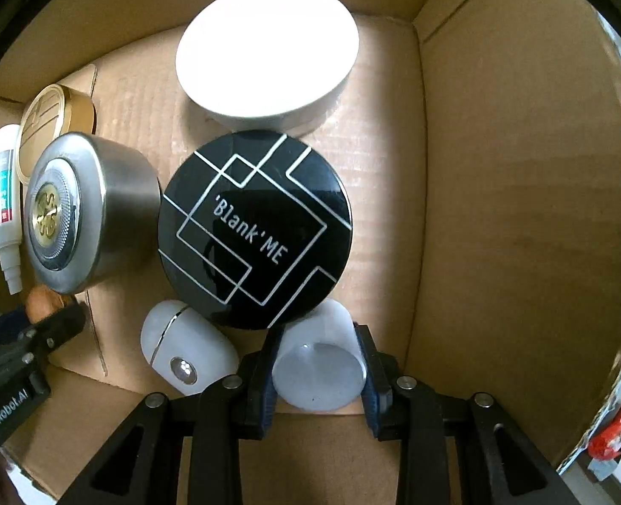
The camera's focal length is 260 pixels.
Give the depth of the glossy black round compact located at (x=255, y=228) relative to the camera.
a) 5.6 cm
b) 8.8 cm
c) 3.6 cm
d) 2.3 cm
b
how far away is the white matte cylinder cap located at (x=320, y=372) from pixel (x=210, y=351)
a) 5.5 cm
b) 2.5 cm
c) 25.9 cm
d) 11.9 cm
a
How much greater is the camera distance to pixel (x=408, y=207) than to pixel (x=246, y=192)? In centimeters, please.
2.9 cm
Estimate depth: the white matte cylinder cap located at (x=320, y=372).
a) 39.1 cm
b) 7.9 cm
c) 13.4 cm
d) 22.9 cm
b
Is the separation between pixel (x=376, y=364) and the camera under 10 cm?
a) Yes
b) No
a
What's the distance between pixel (x=476, y=174) and the glossy black round compact located at (x=255, y=228)?
a) 8.1 cm
b) 16.5 cm
a
Which object, pixel (x=218, y=423) or pixel (x=210, y=351), has more distance to the camera?
a) pixel (x=210, y=351)
b) pixel (x=218, y=423)
a
Looking at this photo, what's the depth of pixel (x=476, y=174)?
a) 13.1 cm
b) 7.8 cm
b
